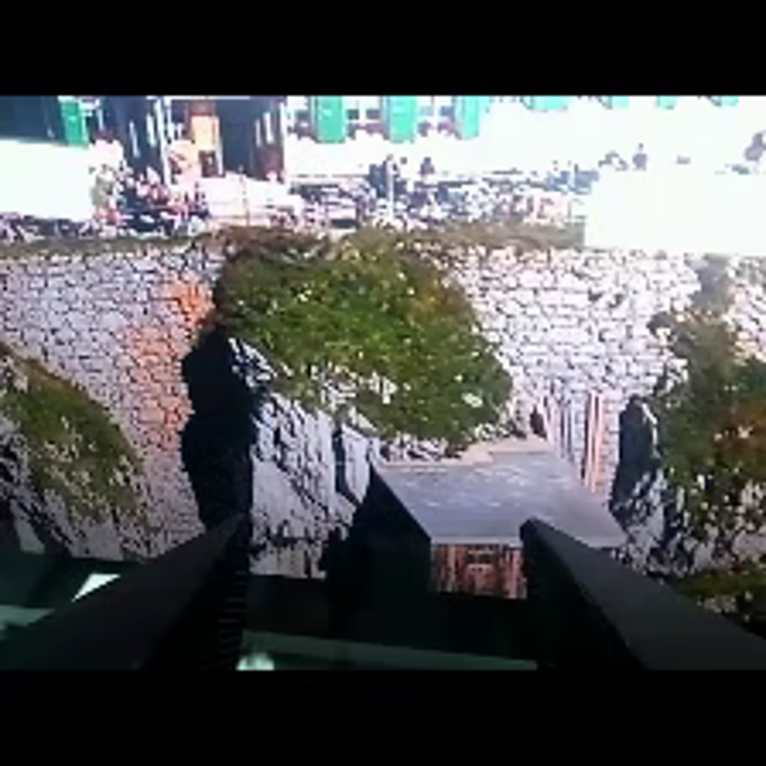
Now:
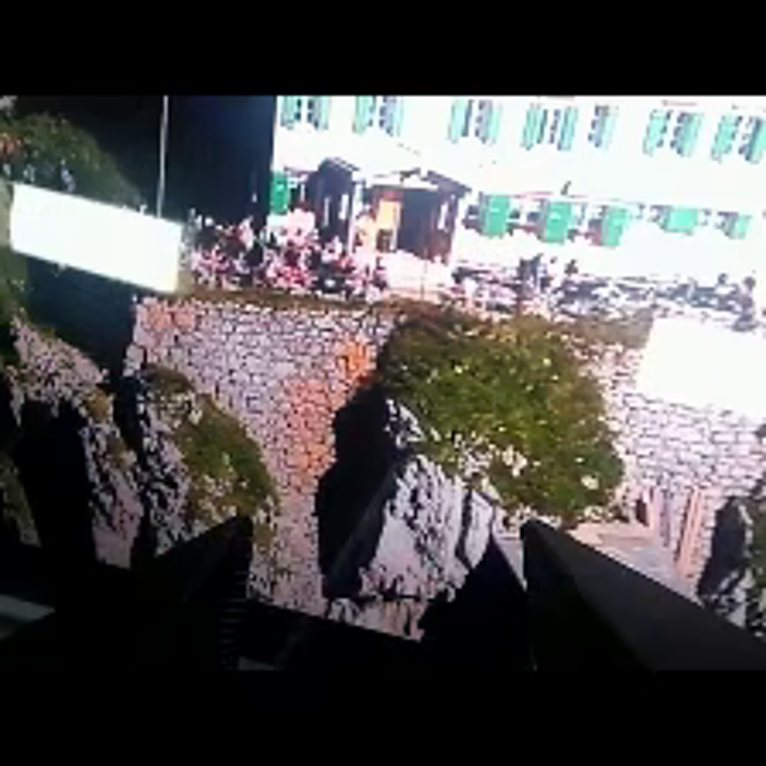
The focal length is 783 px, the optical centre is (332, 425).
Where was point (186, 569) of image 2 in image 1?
on the gripper
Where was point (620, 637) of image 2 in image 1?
on the gripper
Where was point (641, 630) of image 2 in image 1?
on the gripper
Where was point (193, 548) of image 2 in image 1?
on the gripper
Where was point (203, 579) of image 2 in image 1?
on the gripper
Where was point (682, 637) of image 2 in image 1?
on the gripper
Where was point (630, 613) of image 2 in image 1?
on the gripper
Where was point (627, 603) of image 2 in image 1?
on the gripper
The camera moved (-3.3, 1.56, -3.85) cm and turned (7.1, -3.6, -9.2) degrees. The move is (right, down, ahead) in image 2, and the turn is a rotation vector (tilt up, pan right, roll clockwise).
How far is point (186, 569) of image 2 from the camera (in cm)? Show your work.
In image 1: it moves with the camera, so can't triangulate
Estimated depth ~ 13.6 cm
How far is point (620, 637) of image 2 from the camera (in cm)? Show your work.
In image 1: it moves with the camera, so can't triangulate
Estimated depth ~ 11.9 cm
